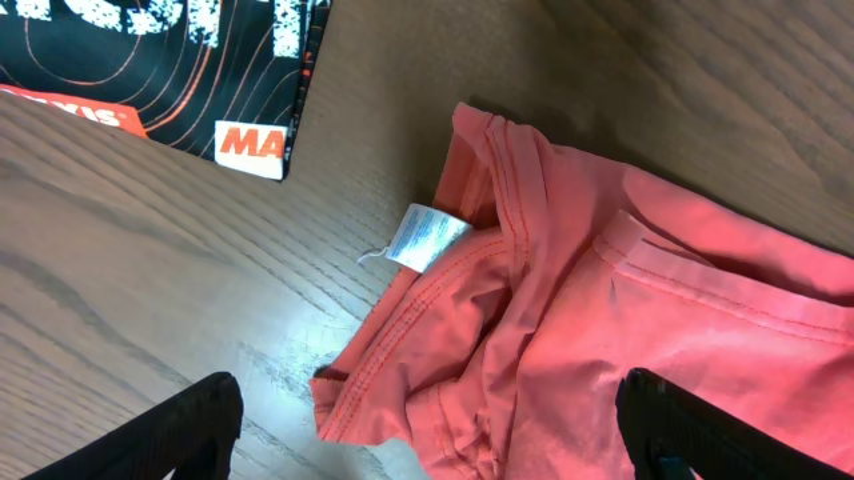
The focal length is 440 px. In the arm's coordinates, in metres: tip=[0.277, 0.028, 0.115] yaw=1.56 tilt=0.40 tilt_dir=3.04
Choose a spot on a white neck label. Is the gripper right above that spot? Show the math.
White neck label: at (427, 239)
Going straight down, the gripper lands at: (418, 294)
Offset right in the picture ≈ 0.005 m
Offset up in the picture ≈ 0.027 m
Picture right, in the arm's axes = (cos(yaw), sin(yaw)) = (cos(1.56), sin(1.56)) = (0.011, 1.000)
Picture up, in the arm's axes = (-sin(yaw), cos(yaw)) = (-1.000, 0.011)
Move = offset right × picture right + offset up × picture up = 0.005 × (0.011, 1.000) + 0.027 × (-1.000, 0.011) = (-0.027, 0.005) m
New position = tip + move = (0.277, 0.028) + (-0.027, 0.005) = (0.250, 0.033) m
Distance to move = √((-0.027)² + 0.005²) = 0.027 m
Lined up (within 0.02 m)? 0.027 ≥ 0.02, so no
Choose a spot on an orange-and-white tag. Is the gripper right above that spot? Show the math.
Orange-and-white tag: at (254, 144)
Going straight down, the gripper lands at: (418, 294)
Offset right in the picture ≈ -0.078 m
Offset up in the picture ≈ 0.071 m
Picture right, in the arm's axes = (cos(yaw), sin(yaw)) = (cos(1.56), sin(1.56)) = (0.011, 1.000)
Picture up, in the arm's axes = (-sin(yaw), cos(yaw)) = (-1.000, 0.011)
Move = offset right × picture right + offset up × picture up = -0.078 × (0.011, 1.000) + 0.071 × (-1.000, 0.011) = (-0.072, -0.077) m
New position = tip + move = (0.277, 0.028) + (-0.072, -0.077) = (0.205, -0.049) m
Distance to move = √((-0.072)² + (-0.077)²) = 0.105 m
Lined up (within 0.02 m)? 0.105 ≥ 0.02, so no
